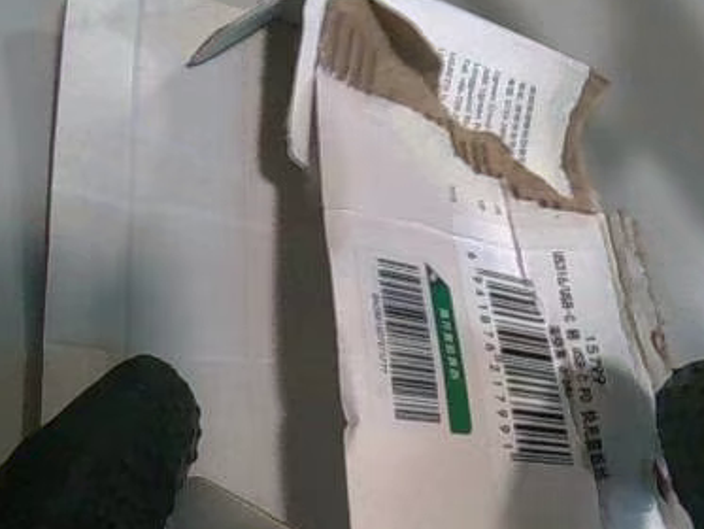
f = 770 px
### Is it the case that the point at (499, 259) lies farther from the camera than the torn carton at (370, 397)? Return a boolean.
True

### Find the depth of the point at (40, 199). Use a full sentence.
From where the picture was taken, the point at (40, 199) is about 4.4 inches away.

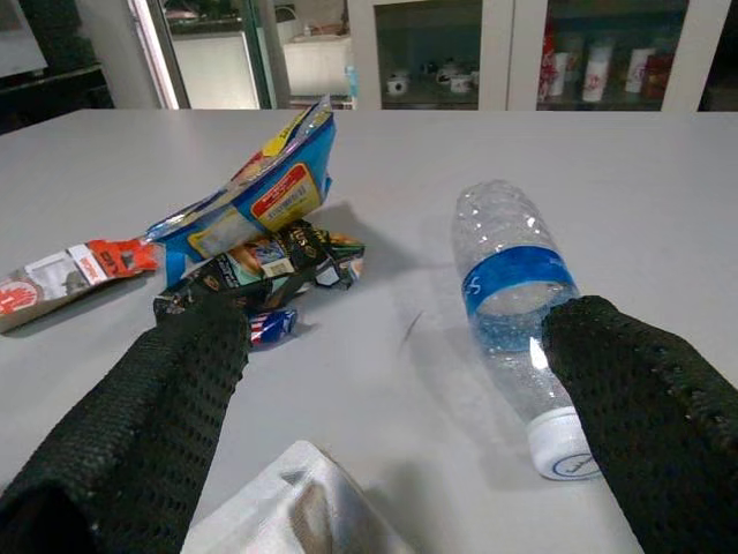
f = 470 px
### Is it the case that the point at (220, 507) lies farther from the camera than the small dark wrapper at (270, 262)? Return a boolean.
False

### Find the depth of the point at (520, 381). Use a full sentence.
From where the picture was taken, the point at (520, 381) is about 7.7 inches away.

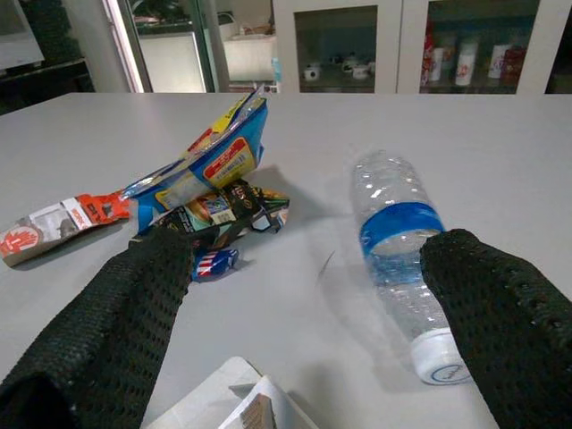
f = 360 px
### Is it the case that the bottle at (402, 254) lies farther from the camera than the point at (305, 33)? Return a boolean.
False

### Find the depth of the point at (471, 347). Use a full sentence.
From where the picture was taken, the point at (471, 347) is about 3.2 inches away.

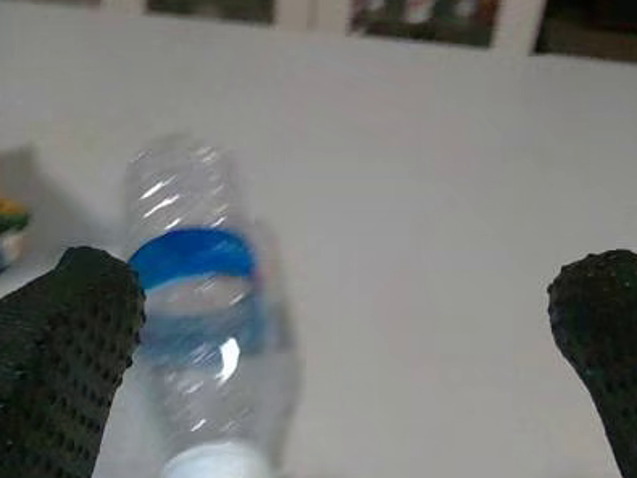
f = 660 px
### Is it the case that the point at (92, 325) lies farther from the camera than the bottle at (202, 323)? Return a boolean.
False

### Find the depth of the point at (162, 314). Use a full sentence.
From where the picture was taken, the point at (162, 314) is about 8.4 inches away.

